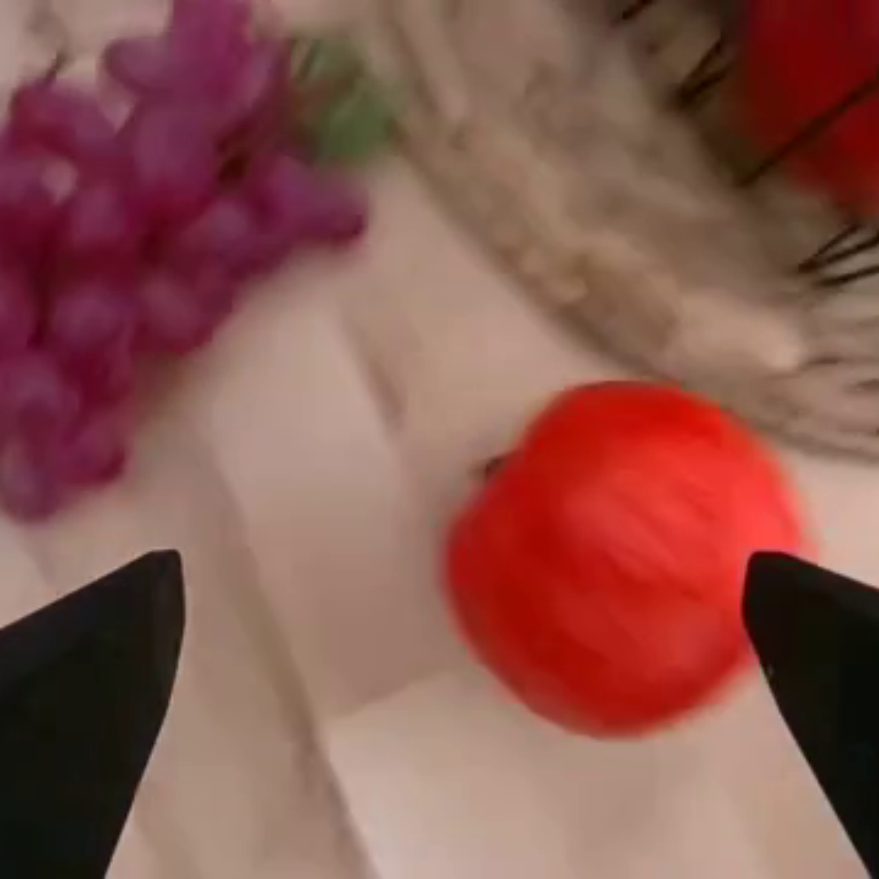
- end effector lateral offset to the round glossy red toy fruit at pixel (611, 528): Right 2.6 centimetres
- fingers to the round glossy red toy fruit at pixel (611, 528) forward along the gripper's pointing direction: 2.9 centimetres
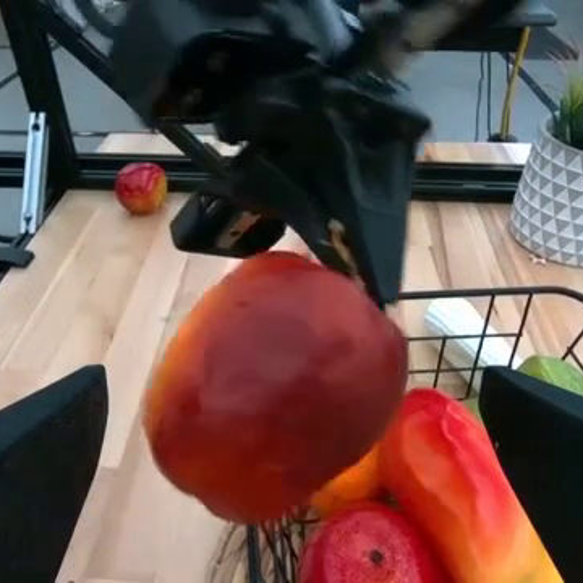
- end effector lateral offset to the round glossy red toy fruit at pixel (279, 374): Left 0.4 centimetres
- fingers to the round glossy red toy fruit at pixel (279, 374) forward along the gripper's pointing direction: 1.9 centimetres
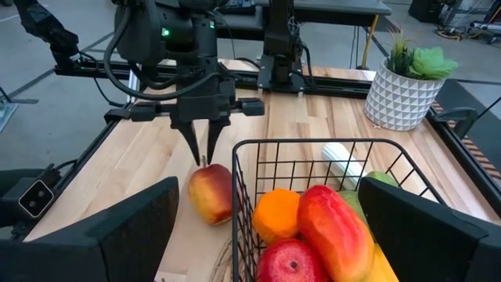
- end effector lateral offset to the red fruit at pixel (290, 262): Right 3.2 centimetres
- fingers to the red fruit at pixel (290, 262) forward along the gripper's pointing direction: 10.3 centimetres
